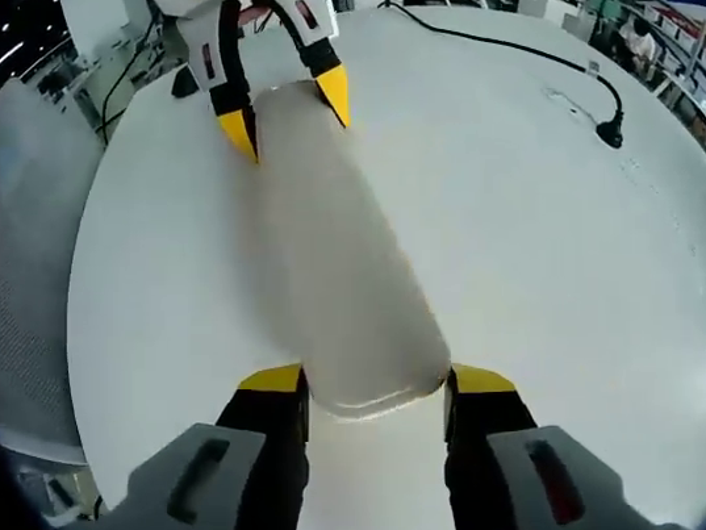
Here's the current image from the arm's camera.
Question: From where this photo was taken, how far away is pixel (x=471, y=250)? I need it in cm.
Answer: 15.4 centimetres

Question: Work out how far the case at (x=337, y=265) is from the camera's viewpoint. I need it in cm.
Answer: 11.7 centimetres

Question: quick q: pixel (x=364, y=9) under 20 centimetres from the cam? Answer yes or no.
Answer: no

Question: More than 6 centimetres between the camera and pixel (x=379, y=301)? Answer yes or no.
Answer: yes

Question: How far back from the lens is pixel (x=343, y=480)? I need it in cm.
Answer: 10.7 centimetres

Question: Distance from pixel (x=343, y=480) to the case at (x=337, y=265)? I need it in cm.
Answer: 10.8 centimetres

